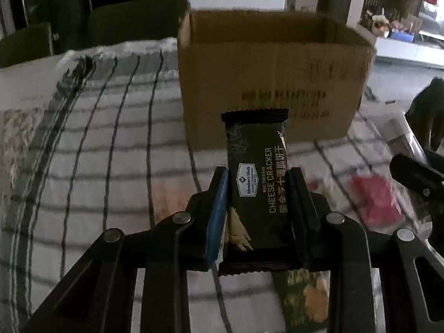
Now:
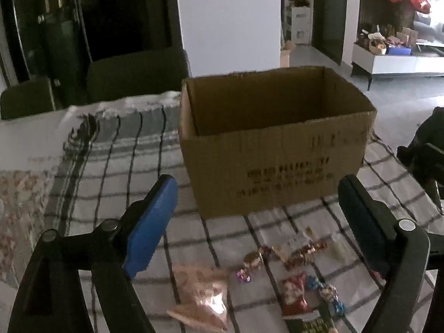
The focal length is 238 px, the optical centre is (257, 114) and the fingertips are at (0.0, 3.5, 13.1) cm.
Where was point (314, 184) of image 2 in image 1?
[309, 121]
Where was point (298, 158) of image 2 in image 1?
[295, 85]
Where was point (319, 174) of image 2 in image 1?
[315, 110]
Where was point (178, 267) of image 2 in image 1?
[158, 194]
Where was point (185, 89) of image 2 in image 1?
[187, 17]
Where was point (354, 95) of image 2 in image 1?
[354, 38]
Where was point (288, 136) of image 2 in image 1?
[287, 57]
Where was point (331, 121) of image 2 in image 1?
[330, 49]
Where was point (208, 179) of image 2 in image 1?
[201, 97]
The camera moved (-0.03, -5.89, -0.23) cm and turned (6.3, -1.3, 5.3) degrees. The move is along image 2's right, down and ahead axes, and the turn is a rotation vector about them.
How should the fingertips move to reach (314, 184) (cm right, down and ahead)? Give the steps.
Same point in image 1: (309, 121)
Lens distortion: too large to triangulate
Depth by eye: about 31.1 cm
Right of the camera: about 7.8 cm
Down from the camera: about 9.7 cm
From the fingertips = (right, down, depth) - fingertips = (7.8, 9.7, 31.1) - (0.0, 3.5, 13.1) = (7.8, 6.2, 18.0) cm
Between the fingers? no
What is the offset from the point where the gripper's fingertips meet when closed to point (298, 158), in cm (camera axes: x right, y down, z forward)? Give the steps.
Same point in image 1: (295, 85)
Lens distortion: small
With the camera's turn undone = (295, 85) rotated by (-6.3, 1.3, -5.3) degrees = (299, 108)
Disparity in y = 108 - 158 = -50 px
Pixels from centre = 108 - 114 = -6 px
Depth = (focal length * move down - pixels from centre * move ahead) / disparity = (238 * (-5.89) - (-6) * (-0.23)) / (-50) = (-1401.82 - 1.38) / (-50) = -1403.2 / (-50) = 28.1 cm
Right of the camera = (x - centre x) * depth / focal length = (298 - 257) * 28.1 / 238 = 4.8 cm
Down from the camera = (y - centre y) * depth / focal length = (158 - 114) * 28.1 / 238 = 5.2 cm
From the fingertips = (right, down, depth) - fingertips = (4.8, 5.2, 28.1) - (0.0, 3.5, 13.1) = (4.8, 1.7, 15.0) cm
Between the fingers? no
